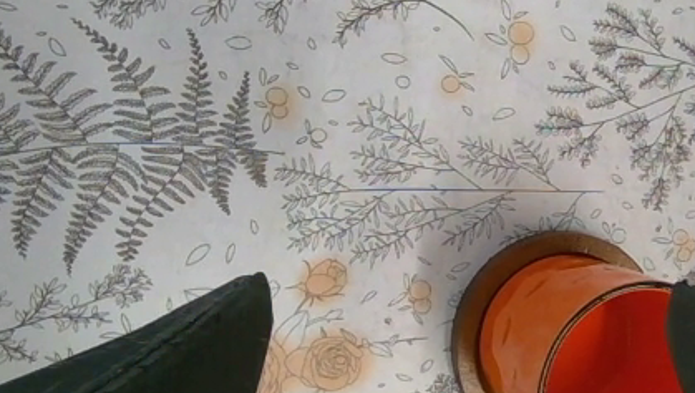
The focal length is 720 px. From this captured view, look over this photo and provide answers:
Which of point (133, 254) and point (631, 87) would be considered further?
point (631, 87)

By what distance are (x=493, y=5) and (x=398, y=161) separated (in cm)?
8.5

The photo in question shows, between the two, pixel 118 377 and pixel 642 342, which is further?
pixel 642 342

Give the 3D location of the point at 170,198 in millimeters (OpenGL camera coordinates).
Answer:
(-73, -1, -320)

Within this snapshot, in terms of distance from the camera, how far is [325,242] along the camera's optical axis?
0.330 meters

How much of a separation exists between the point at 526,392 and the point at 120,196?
0.606 feet

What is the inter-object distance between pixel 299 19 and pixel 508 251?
143 millimetres

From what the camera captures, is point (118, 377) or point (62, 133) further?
point (62, 133)

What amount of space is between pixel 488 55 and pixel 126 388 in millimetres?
269

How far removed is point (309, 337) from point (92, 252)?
0.097m

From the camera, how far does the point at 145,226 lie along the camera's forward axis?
0.320 metres

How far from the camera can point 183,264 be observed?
32.3 centimetres

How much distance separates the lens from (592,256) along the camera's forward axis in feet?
1.092

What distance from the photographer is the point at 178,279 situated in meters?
0.323

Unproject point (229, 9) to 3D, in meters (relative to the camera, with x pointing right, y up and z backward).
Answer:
(-0.048, 0.079, -0.316)

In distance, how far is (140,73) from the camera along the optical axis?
1.031ft

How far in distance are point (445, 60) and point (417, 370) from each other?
14.7 cm

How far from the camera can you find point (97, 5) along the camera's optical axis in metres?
0.310

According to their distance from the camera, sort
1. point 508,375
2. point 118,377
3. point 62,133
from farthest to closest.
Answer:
point 62,133, point 508,375, point 118,377

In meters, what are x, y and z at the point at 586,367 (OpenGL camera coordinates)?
(0.118, -0.085, -0.337)

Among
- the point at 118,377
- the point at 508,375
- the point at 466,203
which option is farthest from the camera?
the point at 466,203

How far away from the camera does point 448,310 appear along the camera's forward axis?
340 mm

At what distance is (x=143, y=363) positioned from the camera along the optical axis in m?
0.101
